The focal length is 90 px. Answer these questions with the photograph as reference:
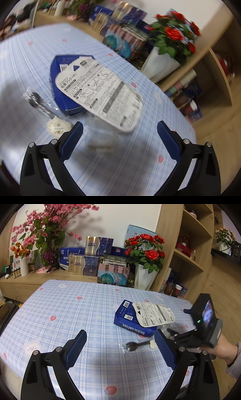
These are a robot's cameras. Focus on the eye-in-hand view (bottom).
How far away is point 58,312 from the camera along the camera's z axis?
0.981 feet

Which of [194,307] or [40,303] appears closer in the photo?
[194,307]

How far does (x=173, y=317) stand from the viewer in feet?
1.049

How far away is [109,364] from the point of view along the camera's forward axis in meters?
0.203

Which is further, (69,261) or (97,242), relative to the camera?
(69,261)

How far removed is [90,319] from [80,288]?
0.233 m

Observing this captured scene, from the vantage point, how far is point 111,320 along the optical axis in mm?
337

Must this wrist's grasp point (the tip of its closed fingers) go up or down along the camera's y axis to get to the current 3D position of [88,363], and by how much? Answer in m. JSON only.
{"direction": "down", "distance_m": 0.116}

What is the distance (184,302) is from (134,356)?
26.71 inches

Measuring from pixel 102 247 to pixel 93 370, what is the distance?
0.747 metres

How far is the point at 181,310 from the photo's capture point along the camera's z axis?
0.525m

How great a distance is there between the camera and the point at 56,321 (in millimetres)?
264

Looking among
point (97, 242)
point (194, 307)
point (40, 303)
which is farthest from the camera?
point (97, 242)

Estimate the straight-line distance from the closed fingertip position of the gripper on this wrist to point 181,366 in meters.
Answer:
0.098

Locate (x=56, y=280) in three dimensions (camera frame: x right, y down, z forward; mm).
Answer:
(-421, -157, 493)

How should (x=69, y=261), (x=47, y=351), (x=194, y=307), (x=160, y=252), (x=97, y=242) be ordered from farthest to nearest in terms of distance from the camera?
(x=69, y=261)
(x=97, y=242)
(x=160, y=252)
(x=47, y=351)
(x=194, y=307)

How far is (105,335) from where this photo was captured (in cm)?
27.8

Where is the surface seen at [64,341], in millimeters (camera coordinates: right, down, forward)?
(-161, 108, 219)

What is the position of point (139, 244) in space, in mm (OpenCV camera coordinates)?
(114, -352, 460)

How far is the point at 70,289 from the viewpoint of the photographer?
440 mm

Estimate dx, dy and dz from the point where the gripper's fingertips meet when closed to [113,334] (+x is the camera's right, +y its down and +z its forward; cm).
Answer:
(-1.9, 6.2, 15.6)

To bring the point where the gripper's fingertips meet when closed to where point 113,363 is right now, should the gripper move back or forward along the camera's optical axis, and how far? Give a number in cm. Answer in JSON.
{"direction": "forward", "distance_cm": 7.6}

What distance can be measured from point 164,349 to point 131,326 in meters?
0.203

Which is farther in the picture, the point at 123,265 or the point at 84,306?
the point at 123,265

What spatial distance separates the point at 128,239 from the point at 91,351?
772 millimetres

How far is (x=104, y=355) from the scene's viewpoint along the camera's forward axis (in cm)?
22.2

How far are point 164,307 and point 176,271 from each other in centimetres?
81.8
